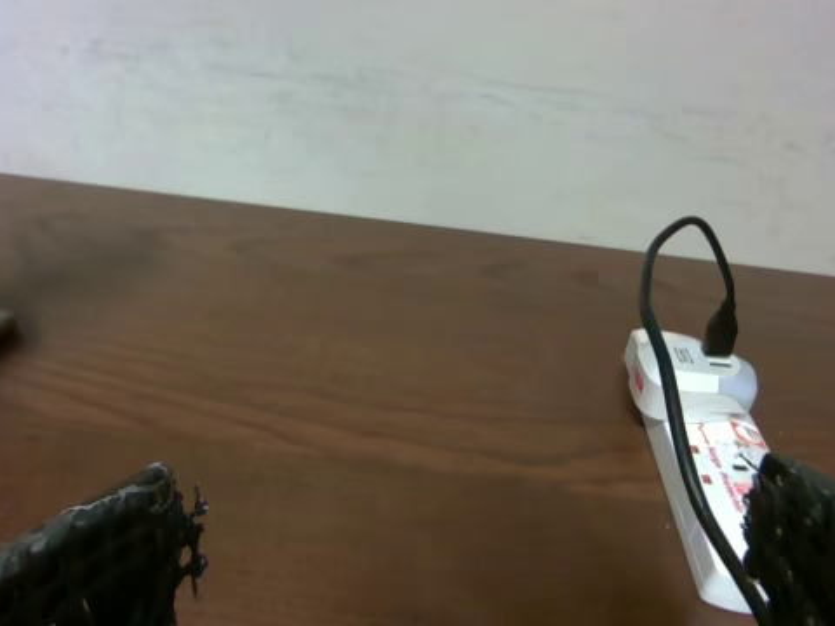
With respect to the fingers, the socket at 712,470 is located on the right.
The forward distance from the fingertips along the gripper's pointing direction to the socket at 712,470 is 16.0 centimeters.
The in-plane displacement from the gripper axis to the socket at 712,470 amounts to 13.3 centimeters right and 12.5 centimeters down.
